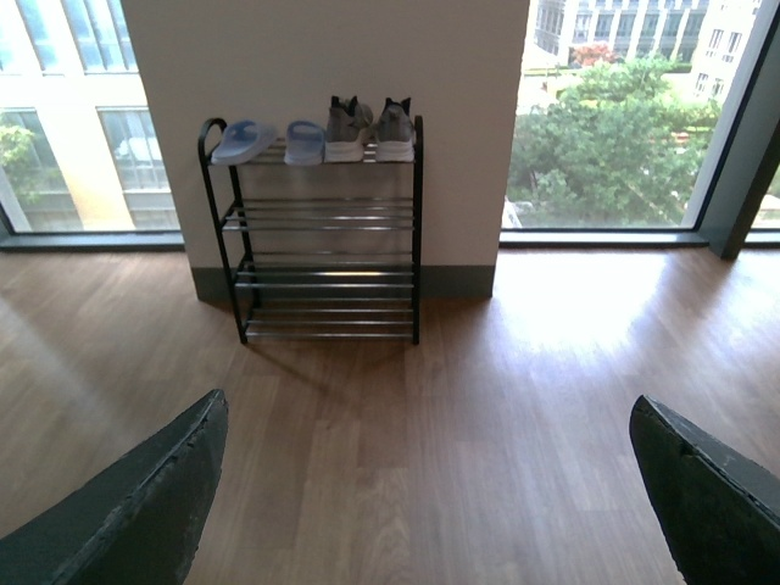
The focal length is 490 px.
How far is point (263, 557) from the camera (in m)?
0.832
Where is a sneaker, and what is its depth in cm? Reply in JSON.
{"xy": [350, 118], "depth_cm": 116.3}
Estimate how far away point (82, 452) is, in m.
1.015
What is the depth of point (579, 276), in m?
1.619
